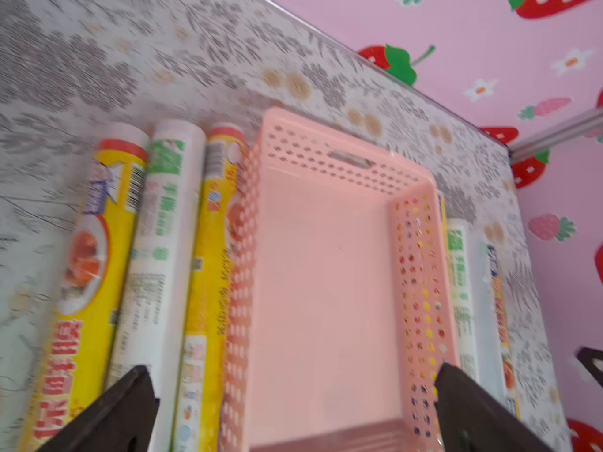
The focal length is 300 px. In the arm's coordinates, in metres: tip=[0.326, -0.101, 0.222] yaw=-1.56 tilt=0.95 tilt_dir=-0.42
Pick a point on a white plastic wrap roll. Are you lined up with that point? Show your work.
White plastic wrap roll: pixel (149, 333)
Spot straight below the gripper: (188, 346)
Error right in the picture ≈ -0.031 m
Error up in the picture ≈ 0.009 m
Picture right, in the arm's axes = (cos(yaw), sin(yaw)) = (cos(-1.56), sin(-1.56)) = (0.011, -1.000)
Picture up, in the arm's axes = (-sin(yaw), cos(yaw)) = (1.000, 0.011)
Move = error right · picture right + error up · picture up = -0.031 · (0.011, -1.000) + 0.009 · (1.000, 0.011) = (0.009, 0.031) m
Goal = tip + move = (0.326, -0.101) + (0.009, 0.031) = (0.335, -0.070) m
Length of the move = √(0.009² + 0.031²) = 0.032 m
Lined up (within 0.02 m)? 0.032 ≥ 0.02, so no
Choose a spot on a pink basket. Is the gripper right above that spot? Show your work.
Pink basket: pixel (341, 329)
Spot straight below the gripper: (188, 346)
Error right in the picture ≈ 0.178 m
Error up in the picture ≈ 0.011 m
Picture right, in the arm's axes = (cos(yaw), sin(yaw)) = (cos(-1.56), sin(-1.56)) = (0.011, -1.000)
Picture up, in the arm's axes = (-sin(yaw), cos(yaw)) = (1.000, 0.011)
Move = error right · picture right + error up · picture up = 0.178 · (0.011, -1.000) + 0.011 · (1.000, 0.011) = (0.013, -0.178) m
Goal = tip + move = (0.326, -0.101) + (0.013, -0.178) = (0.339, -0.279) m
Length of the move = √(0.013² + (-0.178)²) = 0.178 m
Lined up (within 0.02 m)? 0.178 ≥ 0.02, so no
